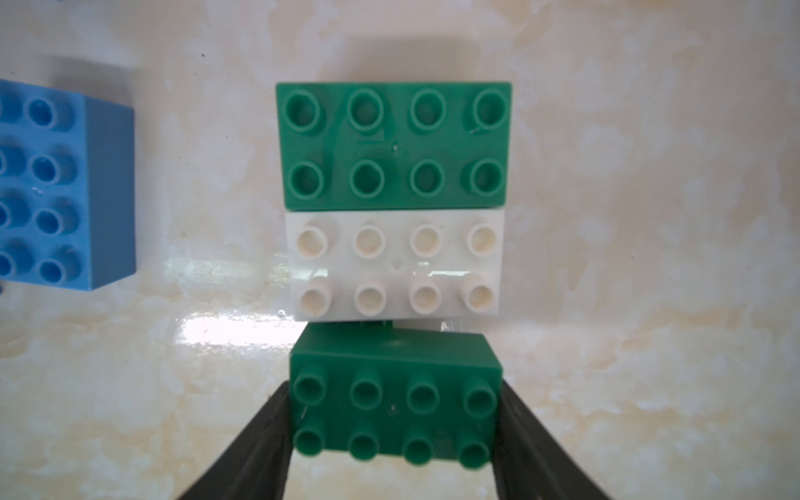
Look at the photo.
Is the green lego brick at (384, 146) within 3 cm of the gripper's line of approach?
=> no
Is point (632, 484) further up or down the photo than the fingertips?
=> Down.
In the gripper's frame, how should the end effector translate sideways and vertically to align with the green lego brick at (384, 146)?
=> Left: 0.3 cm, up: 7.5 cm.
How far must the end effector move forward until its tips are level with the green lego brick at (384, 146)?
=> Roughly 1.6 cm.
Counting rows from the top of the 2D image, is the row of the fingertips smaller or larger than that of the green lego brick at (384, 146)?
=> Larger.
